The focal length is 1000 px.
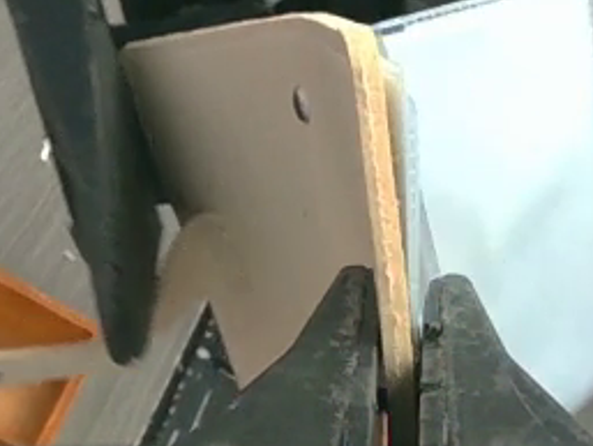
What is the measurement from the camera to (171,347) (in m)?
0.690

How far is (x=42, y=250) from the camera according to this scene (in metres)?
0.677

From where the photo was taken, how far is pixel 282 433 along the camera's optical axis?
0.085 meters

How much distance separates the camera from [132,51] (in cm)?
22.6

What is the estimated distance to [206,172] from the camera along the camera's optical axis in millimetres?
208

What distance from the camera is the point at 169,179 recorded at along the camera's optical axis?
22.6 centimetres

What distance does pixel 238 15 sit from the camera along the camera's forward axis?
0.821 ft

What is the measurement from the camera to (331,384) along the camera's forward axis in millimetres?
97

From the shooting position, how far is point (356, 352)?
0.106 metres

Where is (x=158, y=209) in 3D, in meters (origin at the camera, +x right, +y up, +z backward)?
(-0.030, 0.004, -0.230)
